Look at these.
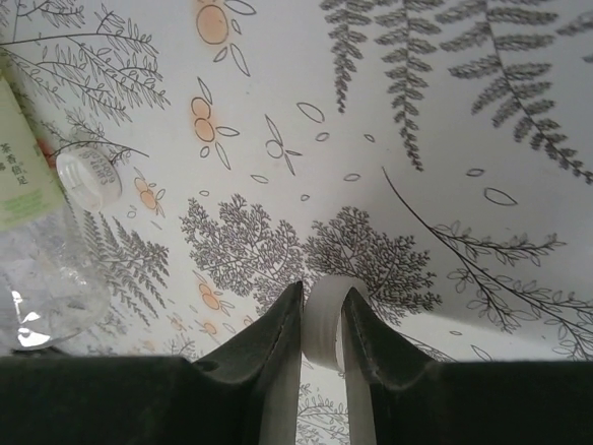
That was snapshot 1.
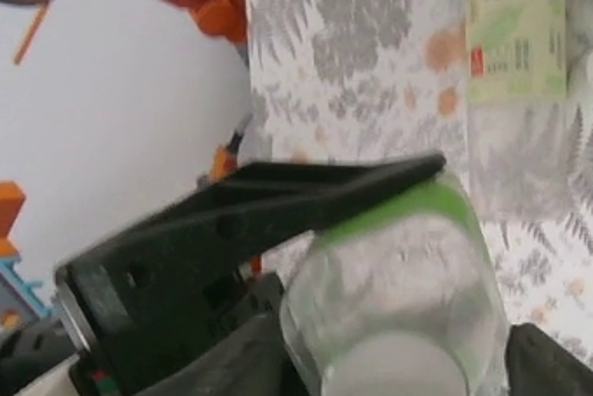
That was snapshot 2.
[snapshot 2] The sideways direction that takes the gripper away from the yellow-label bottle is left.
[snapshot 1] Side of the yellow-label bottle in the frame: left.
